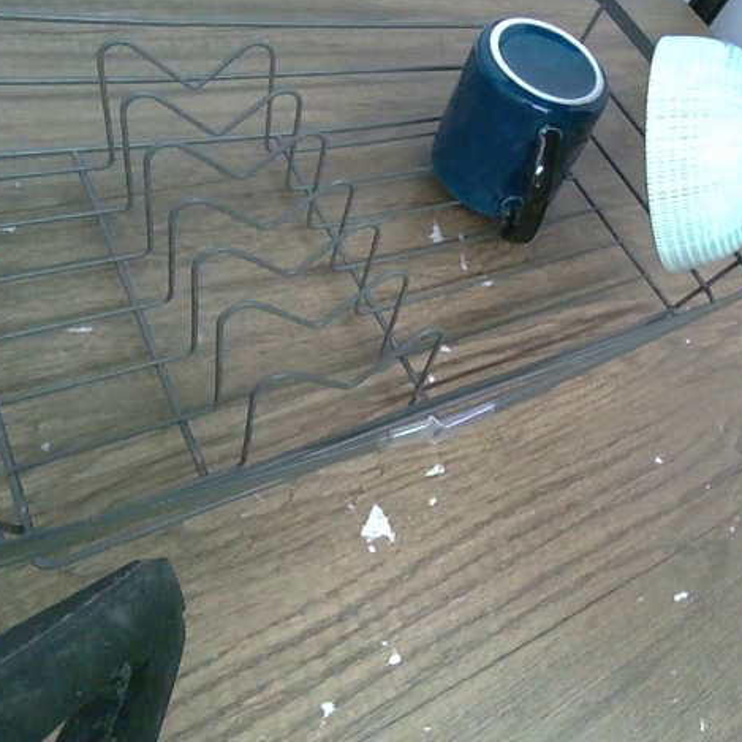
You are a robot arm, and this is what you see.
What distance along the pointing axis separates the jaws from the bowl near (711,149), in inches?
8.1 in
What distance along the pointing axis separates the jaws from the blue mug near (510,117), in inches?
11.6 in
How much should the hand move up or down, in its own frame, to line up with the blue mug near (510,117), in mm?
up 53 mm
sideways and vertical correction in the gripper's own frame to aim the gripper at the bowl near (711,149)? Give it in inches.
right 4.1 in; up 1.8 in
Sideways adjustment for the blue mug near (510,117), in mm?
right 24 mm
